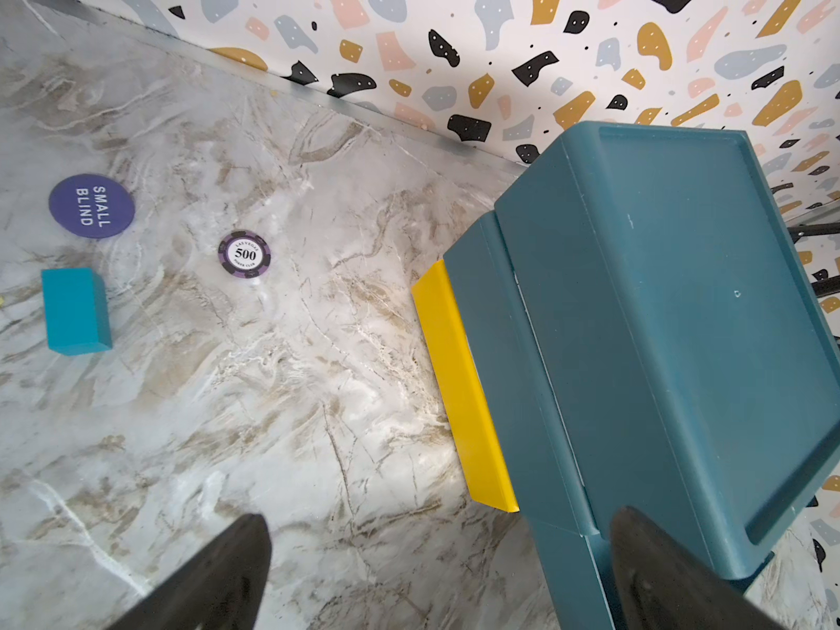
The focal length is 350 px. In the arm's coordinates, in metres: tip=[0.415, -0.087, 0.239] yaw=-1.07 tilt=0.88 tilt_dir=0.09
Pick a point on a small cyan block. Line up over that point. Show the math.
Small cyan block: at (79, 333)
Where the gripper would land: (321, 475)
Offset right in the image ≈ -0.164 m
Offset up in the image ≈ 0.088 m
Image right, in the arm's axes = (cos(yaw), sin(yaw)) = (cos(-1.07), sin(-1.07)) = (0.480, -0.877)
Image up, in the arm's axes = (-sin(yaw), cos(yaw)) = (0.877, 0.480)
Move = offset right × image right + offset up × image up = -0.164 × (0.480, -0.877) + 0.088 × (0.877, 0.480) = (-0.002, 0.186) m
Goal = tip + move = (0.415, -0.087) + (-0.002, 0.186) = (0.413, 0.099) m
Length of the move = √((-0.002)² + 0.186²) = 0.186 m
Lined up before the move (within 0.02 m)? 0.186 ≥ 0.02, so no
